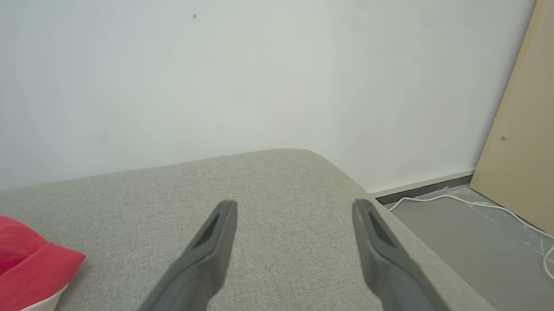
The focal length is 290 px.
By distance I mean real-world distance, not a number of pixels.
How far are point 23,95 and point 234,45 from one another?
356mm

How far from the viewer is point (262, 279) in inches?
9.71

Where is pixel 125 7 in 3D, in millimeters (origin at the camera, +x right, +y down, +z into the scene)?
(-242, -238, 496)

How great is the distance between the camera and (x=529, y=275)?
0.65 m

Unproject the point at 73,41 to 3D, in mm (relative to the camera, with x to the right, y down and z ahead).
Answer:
(-323, -181, 491)

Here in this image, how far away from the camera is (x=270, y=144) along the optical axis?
0.68 metres

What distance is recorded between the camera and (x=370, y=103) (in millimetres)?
719

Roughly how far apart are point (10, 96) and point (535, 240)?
1257 millimetres

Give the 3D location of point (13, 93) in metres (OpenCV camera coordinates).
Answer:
(-0.422, -0.100, 0.491)

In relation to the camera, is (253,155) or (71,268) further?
(253,155)

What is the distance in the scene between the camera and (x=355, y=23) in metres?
0.62

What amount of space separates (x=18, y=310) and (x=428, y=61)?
2.765 feet

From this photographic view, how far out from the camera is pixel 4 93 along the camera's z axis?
1.599 feet

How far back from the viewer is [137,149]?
23.07 inches

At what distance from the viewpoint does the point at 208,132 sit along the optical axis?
617 millimetres

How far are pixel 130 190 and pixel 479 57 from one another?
90.0cm

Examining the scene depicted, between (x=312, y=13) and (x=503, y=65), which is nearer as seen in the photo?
(x=312, y=13)

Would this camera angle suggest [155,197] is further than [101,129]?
No

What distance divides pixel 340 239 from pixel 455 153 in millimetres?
800

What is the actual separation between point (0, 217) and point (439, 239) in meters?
0.90

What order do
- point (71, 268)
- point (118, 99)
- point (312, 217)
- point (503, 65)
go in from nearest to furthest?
point (71, 268) < point (312, 217) < point (118, 99) < point (503, 65)

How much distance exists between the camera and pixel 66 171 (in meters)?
0.56

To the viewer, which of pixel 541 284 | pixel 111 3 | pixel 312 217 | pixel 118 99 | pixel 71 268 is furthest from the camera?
pixel 541 284
